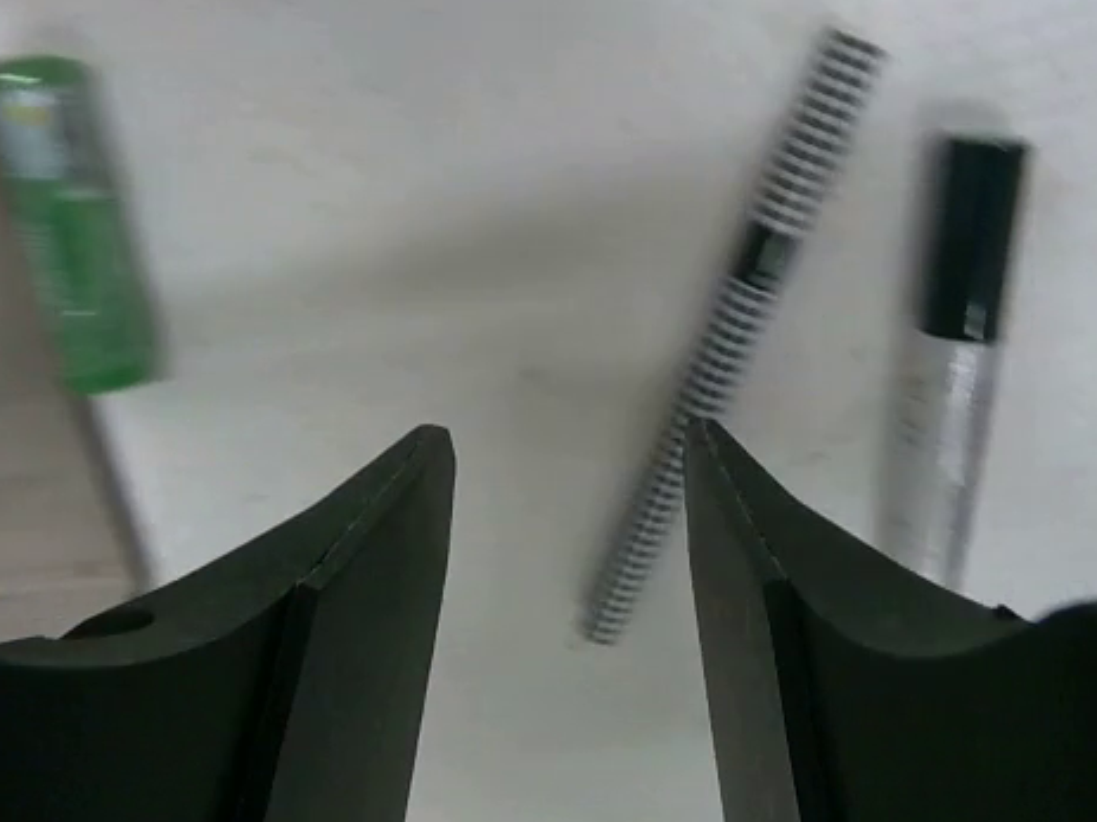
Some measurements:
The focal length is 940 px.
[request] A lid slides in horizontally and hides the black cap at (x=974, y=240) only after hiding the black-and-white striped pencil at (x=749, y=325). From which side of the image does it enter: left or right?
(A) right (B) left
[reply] B
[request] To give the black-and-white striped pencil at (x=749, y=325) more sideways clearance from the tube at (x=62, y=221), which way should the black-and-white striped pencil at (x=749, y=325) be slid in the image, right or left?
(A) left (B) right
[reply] B
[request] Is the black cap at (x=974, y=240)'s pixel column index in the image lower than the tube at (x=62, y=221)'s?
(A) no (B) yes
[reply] A
